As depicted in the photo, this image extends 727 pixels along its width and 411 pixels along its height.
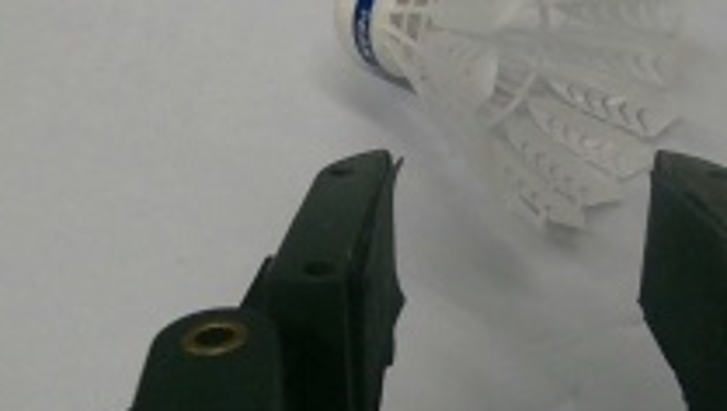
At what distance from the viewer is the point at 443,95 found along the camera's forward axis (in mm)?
151

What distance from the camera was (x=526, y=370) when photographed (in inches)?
5.62

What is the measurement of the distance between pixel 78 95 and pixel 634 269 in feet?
0.50

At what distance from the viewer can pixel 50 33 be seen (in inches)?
9.15

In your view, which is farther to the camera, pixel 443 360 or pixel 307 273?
pixel 443 360

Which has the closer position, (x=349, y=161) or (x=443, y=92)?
(x=349, y=161)

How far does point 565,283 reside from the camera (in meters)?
0.15

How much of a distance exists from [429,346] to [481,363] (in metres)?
0.01

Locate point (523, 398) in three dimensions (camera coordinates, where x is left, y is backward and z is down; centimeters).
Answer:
(-3.1, -14.0, 3.6)

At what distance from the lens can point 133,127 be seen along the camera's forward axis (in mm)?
203

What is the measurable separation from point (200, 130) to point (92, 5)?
68 mm

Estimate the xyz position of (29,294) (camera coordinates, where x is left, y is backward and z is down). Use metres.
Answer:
(0.075, -0.183, 0.020)

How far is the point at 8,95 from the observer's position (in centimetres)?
22.2

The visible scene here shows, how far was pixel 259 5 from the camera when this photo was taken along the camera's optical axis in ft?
0.71

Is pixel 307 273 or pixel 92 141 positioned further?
pixel 92 141

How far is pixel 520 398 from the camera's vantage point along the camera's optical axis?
0.14 m

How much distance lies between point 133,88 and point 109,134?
0.01m

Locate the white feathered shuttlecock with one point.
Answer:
[516, 53]
